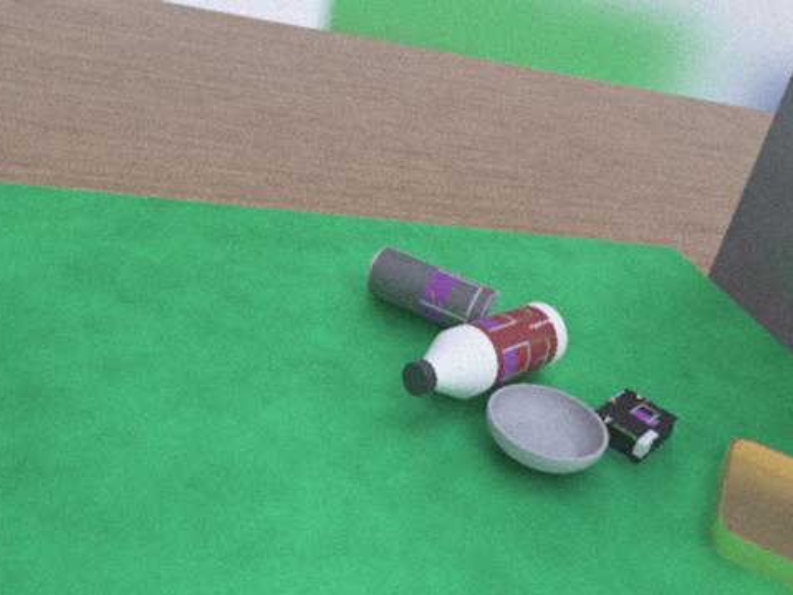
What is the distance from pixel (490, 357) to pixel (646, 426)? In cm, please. 15.5 cm
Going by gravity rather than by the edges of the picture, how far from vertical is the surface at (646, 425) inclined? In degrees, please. 90 degrees
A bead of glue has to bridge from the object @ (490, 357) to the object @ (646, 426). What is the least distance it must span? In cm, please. 6.8 cm
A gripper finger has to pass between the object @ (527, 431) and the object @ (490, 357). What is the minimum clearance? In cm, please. 1.2 cm
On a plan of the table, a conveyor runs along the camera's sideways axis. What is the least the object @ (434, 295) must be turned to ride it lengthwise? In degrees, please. 26 degrees
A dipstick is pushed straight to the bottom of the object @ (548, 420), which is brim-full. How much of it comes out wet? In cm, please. 2.6 cm
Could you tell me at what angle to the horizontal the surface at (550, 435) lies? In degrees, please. 2 degrees
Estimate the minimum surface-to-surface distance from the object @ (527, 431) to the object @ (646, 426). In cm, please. 0.5 cm
